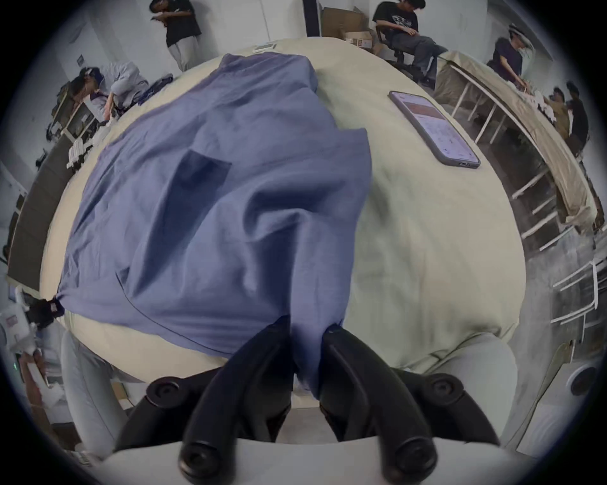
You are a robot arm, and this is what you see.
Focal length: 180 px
- What's the range from the camera to the point at (252, 320)?
A. 19.5 cm B. 11.1 cm
- B. 11.1 cm
- From the camera, how far is the point at (267, 230)?
A. 4.7 cm B. 11.2 cm C. 7.3 cm
- B. 11.2 cm
- What's the camera's distance to the point at (378, 251)?
A. 24.7 cm B. 12.0 cm
- B. 12.0 cm
- By how much does the camera's distance to the point at (256, 329) exceed its distance to the point at (329, 396)?
A. 7.1 cm B. 4.2 cm C. 11.8 cm
- B. 4.2 cm
- What's the depth of the point at (257, 313) in this frame?
A. 11.0 cm B. 18.7 cm
- A. 11.0 cm
- Report the depth value at the point at (334, 367).
A. 6.4 cm B. 10.9 cm
- A. 6.4 cm
- Measure how far the point at (378, 251) and the point at (256, 329) are from each other.
A. 5.6 cm B. 1.8 cm C. 3.2 cm D. 9.9 cm
- D. 9.9 cm
